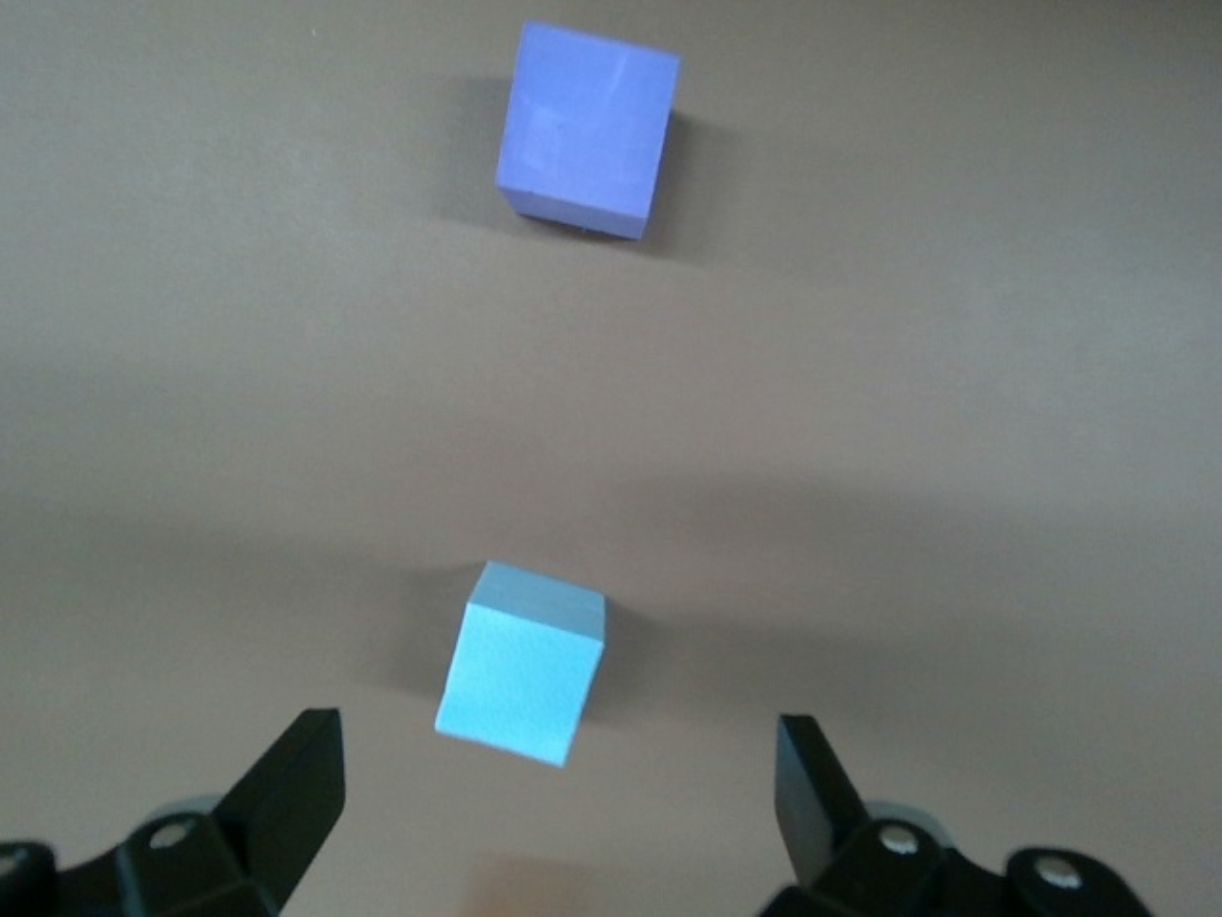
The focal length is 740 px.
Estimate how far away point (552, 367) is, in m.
0.350
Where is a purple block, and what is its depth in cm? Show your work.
Location: (587, 127)
Endpoints: (506, 115), (663, 147)
Size in pixels = √((663 − 506)² + (147 − 115)²) = 160 px
Actual size ≈ 6.0 cm
Depth = focal length × actual size ÷ size in pixels = 740 × 6.0 ÷ 160 = 27.8 cm
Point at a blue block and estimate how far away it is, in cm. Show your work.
Location: (522, 658)
Endpoints: (500, 748), (549, 577)
Size in pixels = √((549 − 500)² + (748 − 577)²) = 178 px
Actual size ≈ 8.1 cm
Depth = focal length × actual size ÷ size in pixels = 740 × 8.1 ÷ 178 = 33.7 cm
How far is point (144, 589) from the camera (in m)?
0.362
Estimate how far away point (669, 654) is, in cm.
37.5
